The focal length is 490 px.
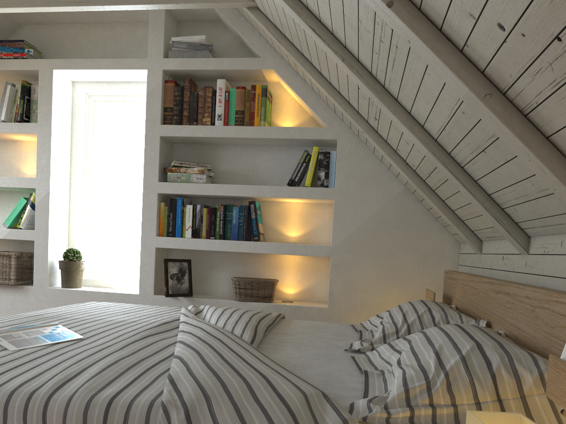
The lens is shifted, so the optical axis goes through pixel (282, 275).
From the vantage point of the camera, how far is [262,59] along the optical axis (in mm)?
2735

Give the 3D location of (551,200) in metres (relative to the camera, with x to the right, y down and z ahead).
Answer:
(0.66, -0.18, 1.19)

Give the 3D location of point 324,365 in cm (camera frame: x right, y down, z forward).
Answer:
(12, 26, 139)

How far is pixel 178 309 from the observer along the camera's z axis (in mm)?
2294

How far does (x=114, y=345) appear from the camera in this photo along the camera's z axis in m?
1.37

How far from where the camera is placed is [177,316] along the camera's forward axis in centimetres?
199

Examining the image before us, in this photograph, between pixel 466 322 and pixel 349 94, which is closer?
pixel 466 322

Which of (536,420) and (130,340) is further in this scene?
(130,340)

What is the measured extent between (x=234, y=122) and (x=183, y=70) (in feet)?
1.39

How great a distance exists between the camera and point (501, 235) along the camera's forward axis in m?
1.81

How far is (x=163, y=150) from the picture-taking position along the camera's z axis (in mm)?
2914

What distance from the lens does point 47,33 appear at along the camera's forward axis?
314 centimetres

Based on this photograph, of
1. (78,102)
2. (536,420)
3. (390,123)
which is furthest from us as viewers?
(78,102)

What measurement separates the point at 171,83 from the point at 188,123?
0.85 ft

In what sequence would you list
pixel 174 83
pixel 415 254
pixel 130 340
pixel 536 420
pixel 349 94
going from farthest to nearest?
1. pixel 174 83
2. pixel 415 254
3. pixel 349 94
4. pixel 130 340
5. pixel 536 420

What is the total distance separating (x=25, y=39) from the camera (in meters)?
3.17

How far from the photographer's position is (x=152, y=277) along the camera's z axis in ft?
9.50

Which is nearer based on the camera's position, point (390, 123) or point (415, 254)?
point (390, 123)

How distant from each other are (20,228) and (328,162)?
1.96m

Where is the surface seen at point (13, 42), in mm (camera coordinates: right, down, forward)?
(-1644, -1419, 2966)

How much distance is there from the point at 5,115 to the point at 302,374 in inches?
108

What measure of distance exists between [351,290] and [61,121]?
2080 mm

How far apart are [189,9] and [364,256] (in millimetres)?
1762
